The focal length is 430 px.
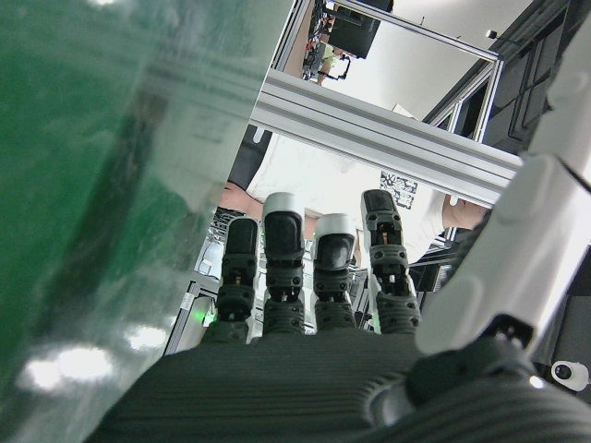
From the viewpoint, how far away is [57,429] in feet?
0.385

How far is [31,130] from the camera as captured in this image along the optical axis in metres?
0.065

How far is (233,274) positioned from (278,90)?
34.2cm

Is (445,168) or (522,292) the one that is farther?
(445,168)

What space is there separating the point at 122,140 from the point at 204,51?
0.051m

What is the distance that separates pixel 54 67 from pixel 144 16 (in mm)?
29

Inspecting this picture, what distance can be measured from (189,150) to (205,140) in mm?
22

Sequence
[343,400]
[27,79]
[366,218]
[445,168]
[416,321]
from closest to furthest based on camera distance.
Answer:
[27,79] → [343,400] → [416,321] → [366,218] → [445,168]

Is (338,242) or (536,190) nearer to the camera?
(536,190)

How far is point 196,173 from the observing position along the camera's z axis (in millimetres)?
181

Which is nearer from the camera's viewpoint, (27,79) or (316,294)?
(27,79)

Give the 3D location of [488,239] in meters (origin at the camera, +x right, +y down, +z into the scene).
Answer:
(0.036, 0.003, 0.079)

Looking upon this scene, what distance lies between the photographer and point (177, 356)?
10.9cm

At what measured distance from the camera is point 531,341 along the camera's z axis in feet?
0.242

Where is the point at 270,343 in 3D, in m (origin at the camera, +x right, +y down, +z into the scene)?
(-0.007, 0.031, 0.112)

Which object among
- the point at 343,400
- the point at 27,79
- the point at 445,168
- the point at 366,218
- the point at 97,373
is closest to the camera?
the point at 27,79

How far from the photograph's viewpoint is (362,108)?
1.591 feet

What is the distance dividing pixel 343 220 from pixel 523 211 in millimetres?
136

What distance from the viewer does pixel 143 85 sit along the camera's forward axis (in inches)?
3.83

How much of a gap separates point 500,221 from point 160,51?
0.082m

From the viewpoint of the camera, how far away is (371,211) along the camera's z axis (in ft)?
0.645

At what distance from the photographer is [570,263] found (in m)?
0.074

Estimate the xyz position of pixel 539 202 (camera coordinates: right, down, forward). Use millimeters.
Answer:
(42, -4, 75)
